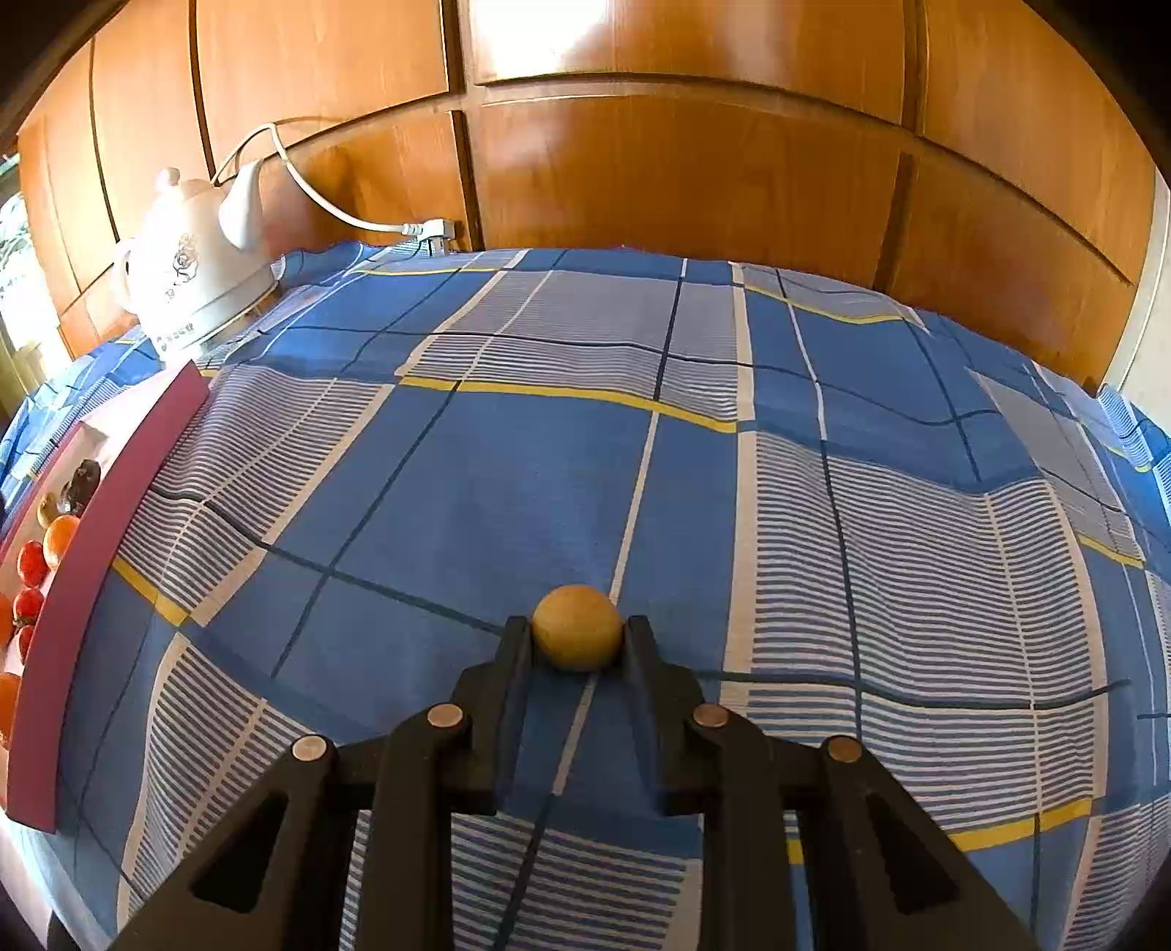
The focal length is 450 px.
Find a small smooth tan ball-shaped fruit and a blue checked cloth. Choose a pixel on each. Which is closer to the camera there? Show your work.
Small smooth tan ball-shaped fruit: at (577, 628), depth: about 10.9 cm
Blue checked cloth: at (511, 469), depth: about 16.7 cm
Compare the depths: 10.9 < 16.7
Closer: small smooth tan ball-shaped fruit
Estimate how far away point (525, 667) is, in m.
0.104
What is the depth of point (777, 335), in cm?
23.2
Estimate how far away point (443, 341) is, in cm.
23.7
